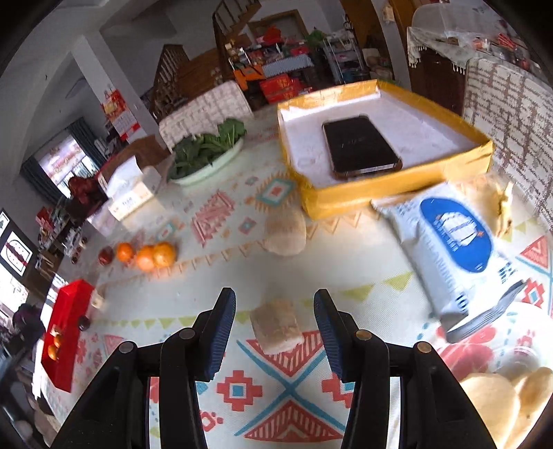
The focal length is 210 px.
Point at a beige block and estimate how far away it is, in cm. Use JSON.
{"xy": [276, 326], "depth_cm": 12.1}
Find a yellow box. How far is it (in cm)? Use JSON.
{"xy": [391, 192], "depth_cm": 16.0}
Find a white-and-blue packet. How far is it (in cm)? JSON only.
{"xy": [449, 248], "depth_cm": 10.0}
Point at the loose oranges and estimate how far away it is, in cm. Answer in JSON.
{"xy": [150, 256], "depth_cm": 23.9}
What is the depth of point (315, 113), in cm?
37.1
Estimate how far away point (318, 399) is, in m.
0.103
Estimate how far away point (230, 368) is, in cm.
13.8
